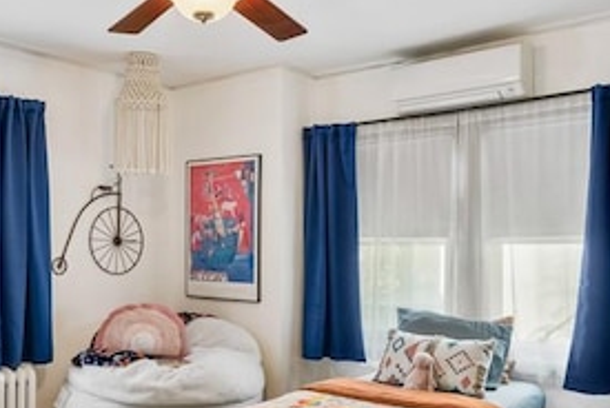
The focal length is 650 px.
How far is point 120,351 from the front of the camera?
437cm

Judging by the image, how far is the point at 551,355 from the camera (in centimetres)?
401

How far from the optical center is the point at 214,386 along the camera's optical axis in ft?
12.8

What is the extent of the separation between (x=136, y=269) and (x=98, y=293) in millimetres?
424

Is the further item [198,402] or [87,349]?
[87,349]

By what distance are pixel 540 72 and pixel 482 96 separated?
1.23 feet

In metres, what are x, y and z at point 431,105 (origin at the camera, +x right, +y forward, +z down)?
(0.79, 4.35, -0.61)

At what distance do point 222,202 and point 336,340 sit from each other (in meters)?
1.36

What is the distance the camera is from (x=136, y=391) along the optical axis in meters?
3.80

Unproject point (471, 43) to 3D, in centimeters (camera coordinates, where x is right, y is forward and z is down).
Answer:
(103, 438, -99)

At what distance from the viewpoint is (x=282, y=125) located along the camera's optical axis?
4819 mm

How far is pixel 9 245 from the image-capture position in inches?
159

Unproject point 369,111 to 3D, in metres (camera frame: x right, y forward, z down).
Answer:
(0.44, 4.85, -0.63)

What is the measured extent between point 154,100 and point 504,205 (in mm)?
2449

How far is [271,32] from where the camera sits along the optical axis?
304 centimetres

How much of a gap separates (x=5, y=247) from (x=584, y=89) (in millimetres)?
3639

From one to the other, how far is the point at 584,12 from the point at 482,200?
1.18 meters

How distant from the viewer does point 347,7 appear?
3737 millimetres

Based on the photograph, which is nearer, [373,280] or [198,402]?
[198,402]

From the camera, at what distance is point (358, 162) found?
4.82 metres
